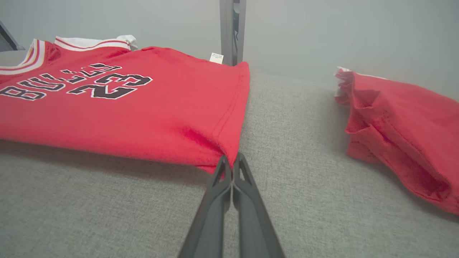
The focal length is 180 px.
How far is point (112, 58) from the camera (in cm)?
30.7
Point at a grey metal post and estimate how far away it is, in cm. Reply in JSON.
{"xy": [229, 32], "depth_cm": 50.8}
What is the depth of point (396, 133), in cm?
12.6
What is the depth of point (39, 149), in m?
0.170
